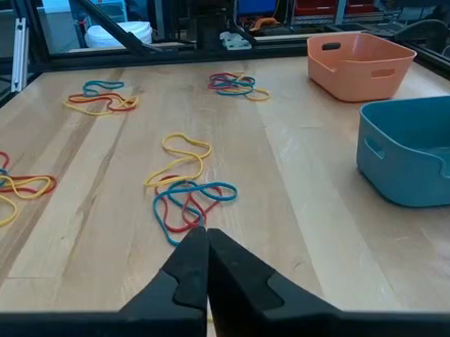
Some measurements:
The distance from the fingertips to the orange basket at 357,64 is 42.8cm.
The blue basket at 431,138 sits 34.6cm from the gripper's fingertips.
